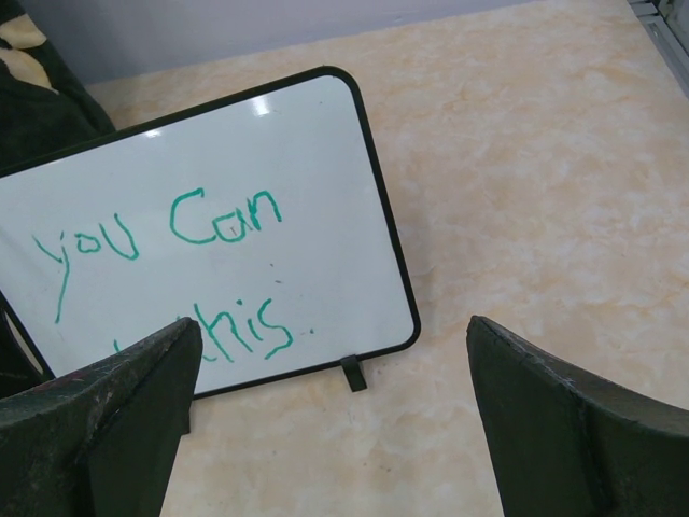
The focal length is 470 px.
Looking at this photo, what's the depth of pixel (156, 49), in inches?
It's 26.8 inches away.
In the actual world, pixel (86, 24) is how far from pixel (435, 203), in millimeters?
The distance is about 561 millimeters.
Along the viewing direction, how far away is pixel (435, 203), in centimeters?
46.9 centimeters, roughly.
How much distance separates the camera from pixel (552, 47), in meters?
Roughly 0.561 meters from the viewpoint.
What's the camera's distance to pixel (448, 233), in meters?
Somewhere near 0.447 meters.
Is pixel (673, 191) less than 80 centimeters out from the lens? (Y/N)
Y
